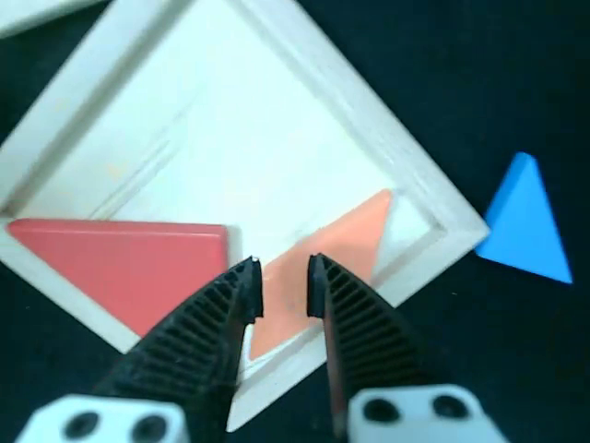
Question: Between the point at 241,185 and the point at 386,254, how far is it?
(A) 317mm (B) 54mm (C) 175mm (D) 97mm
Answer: (B) 54mm

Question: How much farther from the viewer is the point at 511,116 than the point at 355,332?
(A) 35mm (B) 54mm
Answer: (A) 35mm

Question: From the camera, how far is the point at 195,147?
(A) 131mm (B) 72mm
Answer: (A) 131mm

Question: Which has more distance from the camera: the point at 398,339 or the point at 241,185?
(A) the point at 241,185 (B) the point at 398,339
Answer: (A) the point at 241,185

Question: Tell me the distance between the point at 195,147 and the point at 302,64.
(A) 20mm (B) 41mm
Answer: (B) 41mm

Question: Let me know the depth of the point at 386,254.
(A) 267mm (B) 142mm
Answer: (B) 142mm

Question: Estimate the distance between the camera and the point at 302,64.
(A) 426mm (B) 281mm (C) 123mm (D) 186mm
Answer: (C) 123mm

